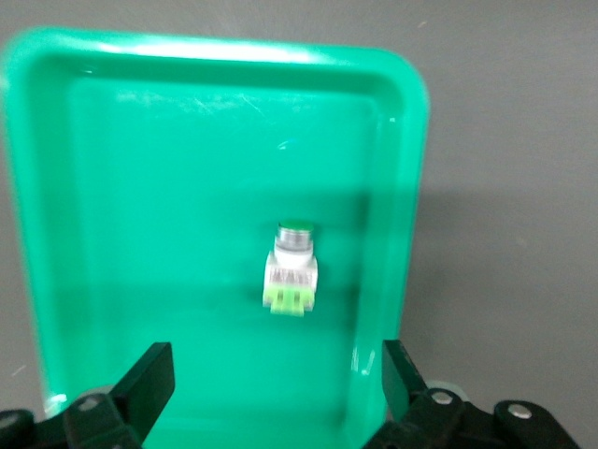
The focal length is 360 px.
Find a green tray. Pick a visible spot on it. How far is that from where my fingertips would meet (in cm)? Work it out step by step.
Where the fingertips would meet: pixel (279, 365), depth ≈ 16.4 cm
Green tray: pixel (163, 152), depth ≈ 25.8 cm
Ahead = object depth - fingertip depth = 25.8 - 16.4 = 9.4 cm
Right of the fingertips ≈ -8.9 cm
Down from the fingertips ≈ -11.7 cm
Total distance = √(ahead² + right² + down²) = √(9.4² + (-8.9)² + (-11.7)²) = 17.4 cm
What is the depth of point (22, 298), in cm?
28.8
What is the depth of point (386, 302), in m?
0.259
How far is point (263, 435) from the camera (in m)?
0.319
